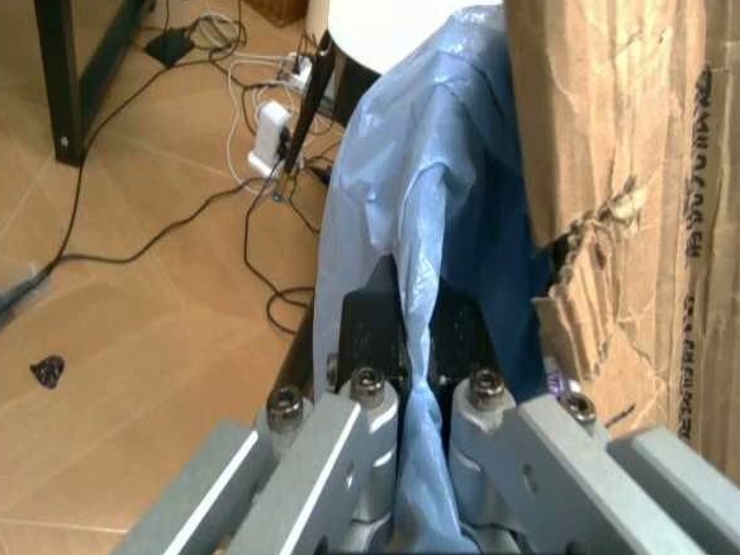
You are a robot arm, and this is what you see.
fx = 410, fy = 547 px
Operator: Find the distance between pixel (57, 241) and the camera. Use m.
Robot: 0.93 metres.
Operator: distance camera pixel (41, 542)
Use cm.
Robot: 66 centimetres.
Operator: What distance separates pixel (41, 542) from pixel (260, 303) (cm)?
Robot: 54 centimetres.
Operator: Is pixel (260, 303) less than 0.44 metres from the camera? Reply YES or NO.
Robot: NO.
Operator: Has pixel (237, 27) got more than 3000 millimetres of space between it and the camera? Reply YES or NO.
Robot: NO.
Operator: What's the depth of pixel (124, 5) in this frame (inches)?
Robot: 52 inches.
